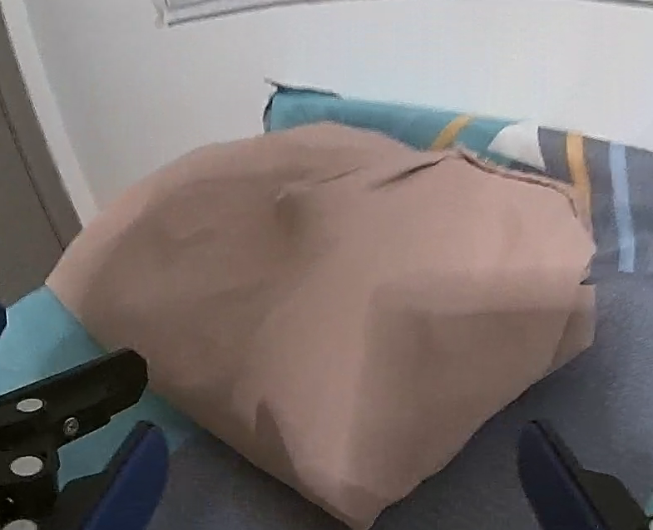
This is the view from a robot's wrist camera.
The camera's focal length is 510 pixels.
Question: I need to know which of the spot at (300, 510) and the spot at (43, 438) is farther from the camera.
Answer: The spot at (300, 510)

Question: Give the depth of the spot at (4, 78) relative to the camera. Give it in inches.
Answer: Around 41.9 inches

Question: Who's farther from the camera here, the spot at (278, 50) or the spot at (569, 371)?
Answer: The spot at (278, 50)

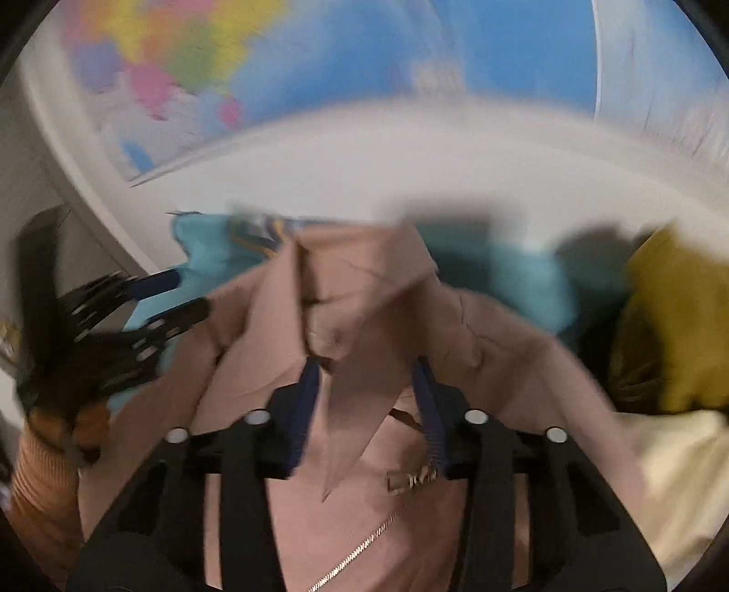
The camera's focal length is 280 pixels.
Question: I need to know which of the spot at (338, 169) and the spot at (327, 82) is farther from the camera.
Answer: The spot at (338, 169)

Question: Give the depth of the spot at (566, 121) relative to the camera. Give it in inches.
Answer: Around 3.8 inches

Question: Who's farther from the camera here, the spot at (514, 92) or the spot at (316, 276)?
Answer: The spot at (316, 276)

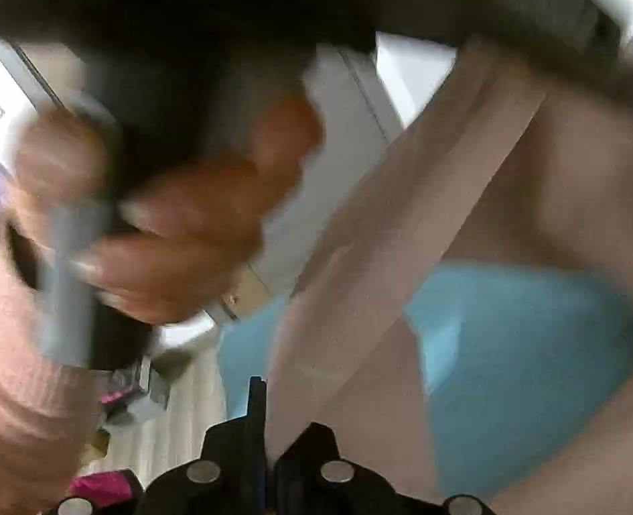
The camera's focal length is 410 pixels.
Question: I need to know which of the spot at (293, 499) and the spot at (6, 132) is farther from the camera.
Answer: The spot at (6, 132)

Question: Give the depth of the spot at (299, 511) relative to the camera. Give it in inches.
Answer: Around 2.7 inches

Question: Who's farther from the camera here, the spot at (589, 391) or the spot at (258, 425)?
Answer: The spot at (589, 391)

